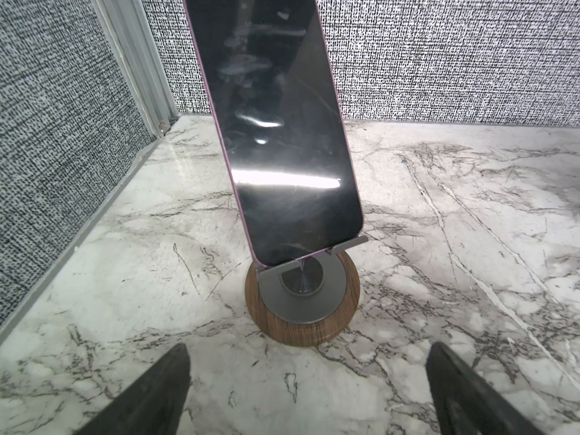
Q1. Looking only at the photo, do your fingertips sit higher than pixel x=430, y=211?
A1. No.

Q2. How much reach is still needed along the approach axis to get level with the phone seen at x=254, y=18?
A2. ~10.5 centimetres.

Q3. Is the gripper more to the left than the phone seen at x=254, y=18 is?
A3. No.

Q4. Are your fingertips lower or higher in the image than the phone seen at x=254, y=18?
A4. Lower.

